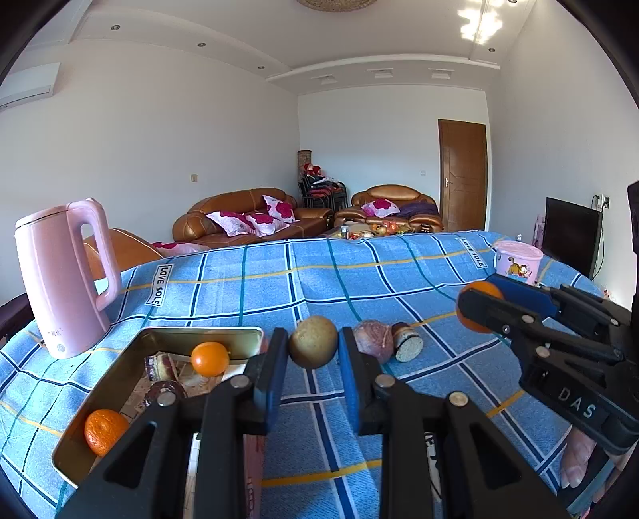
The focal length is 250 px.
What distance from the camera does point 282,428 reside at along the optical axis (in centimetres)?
16.6

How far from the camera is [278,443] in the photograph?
0.15 meters

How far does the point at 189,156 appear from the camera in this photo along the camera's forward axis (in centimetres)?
227.4

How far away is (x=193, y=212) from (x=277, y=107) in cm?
261.4

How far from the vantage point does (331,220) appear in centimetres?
355.1

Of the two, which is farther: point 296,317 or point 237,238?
point 237,238

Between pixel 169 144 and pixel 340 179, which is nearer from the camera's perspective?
pixel 169 144

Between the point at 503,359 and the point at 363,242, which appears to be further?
the point at 363,242

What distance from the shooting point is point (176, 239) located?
2198 millimetres

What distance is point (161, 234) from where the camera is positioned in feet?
7.04

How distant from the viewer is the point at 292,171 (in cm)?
416.3

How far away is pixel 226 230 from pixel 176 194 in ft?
2.58

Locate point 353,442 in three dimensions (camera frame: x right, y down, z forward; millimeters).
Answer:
(30, 126, 148)

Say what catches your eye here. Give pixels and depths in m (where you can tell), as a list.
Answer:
- pink kettle (64, 280)
- tin (132, 359): 0.192 m
- purplish fruit (374, 345): 0.209 m
- brown round fruit (314, 346): 0.110 m
- pink cup (517, 262): 0.301 m
- blue checked cloth (360, 288): 0.373 m

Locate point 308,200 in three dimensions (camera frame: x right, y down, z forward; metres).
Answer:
(-0.065, -1.207, 3.947)

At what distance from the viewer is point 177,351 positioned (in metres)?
0.24

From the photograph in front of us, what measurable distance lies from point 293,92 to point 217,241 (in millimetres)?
3610

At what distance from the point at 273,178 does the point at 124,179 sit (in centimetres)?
244.8
